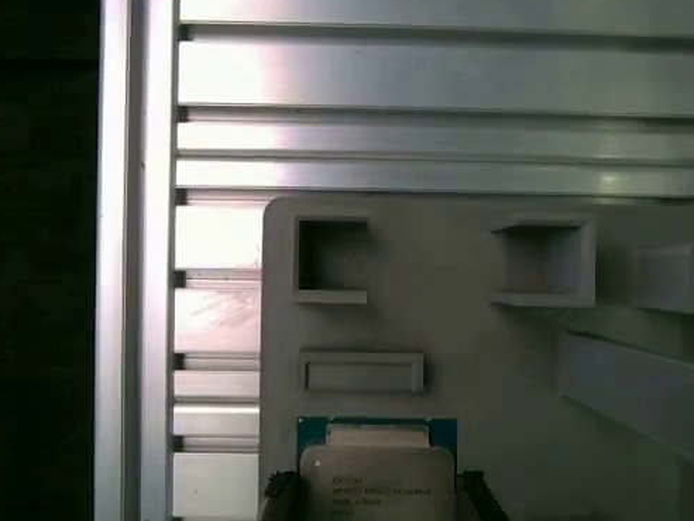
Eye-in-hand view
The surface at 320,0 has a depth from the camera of 27.0 cm.
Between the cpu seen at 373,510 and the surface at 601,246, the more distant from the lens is the surface at 601,246.
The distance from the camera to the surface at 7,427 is 105.9 cm.
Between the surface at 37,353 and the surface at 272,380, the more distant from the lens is the surface at 37,353.
